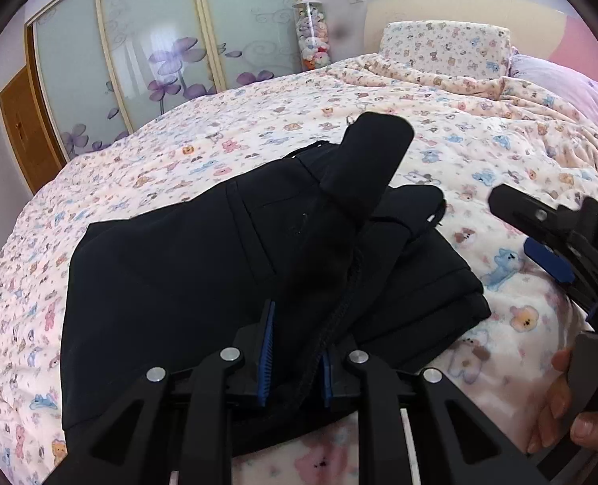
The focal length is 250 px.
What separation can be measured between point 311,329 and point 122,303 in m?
0.127

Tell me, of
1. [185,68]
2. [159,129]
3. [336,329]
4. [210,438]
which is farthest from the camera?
[185,68]

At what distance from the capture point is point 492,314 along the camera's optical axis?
126 millimetres

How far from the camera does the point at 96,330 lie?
11.4 centimetres

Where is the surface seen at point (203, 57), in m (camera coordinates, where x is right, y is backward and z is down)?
(-0.777, -1.472, -1.541)

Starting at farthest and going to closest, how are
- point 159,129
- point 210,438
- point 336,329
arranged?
point 159,129, point 336,329, point 210,438

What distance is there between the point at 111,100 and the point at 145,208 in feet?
6.682

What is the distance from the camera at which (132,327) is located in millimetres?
122

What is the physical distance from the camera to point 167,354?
119mm

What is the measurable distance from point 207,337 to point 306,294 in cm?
7.0

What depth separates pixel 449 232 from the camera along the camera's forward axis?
188mm

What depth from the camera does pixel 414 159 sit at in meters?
0.293

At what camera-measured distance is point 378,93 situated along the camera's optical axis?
602 millimetres

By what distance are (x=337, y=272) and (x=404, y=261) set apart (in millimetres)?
62

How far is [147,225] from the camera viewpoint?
17.1 cm

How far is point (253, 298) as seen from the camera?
0.130 meters

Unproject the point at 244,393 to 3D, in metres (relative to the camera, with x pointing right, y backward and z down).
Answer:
(-0.015, -0.059, 0.043)

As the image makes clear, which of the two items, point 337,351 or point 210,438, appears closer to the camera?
point 210,438

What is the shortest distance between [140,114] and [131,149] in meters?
1.336

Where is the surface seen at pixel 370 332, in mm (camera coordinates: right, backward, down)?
(37, -115, 46)

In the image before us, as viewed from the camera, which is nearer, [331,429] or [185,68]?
[331,429]

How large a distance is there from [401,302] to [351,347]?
5.5cm

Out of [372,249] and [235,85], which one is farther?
[235,85]
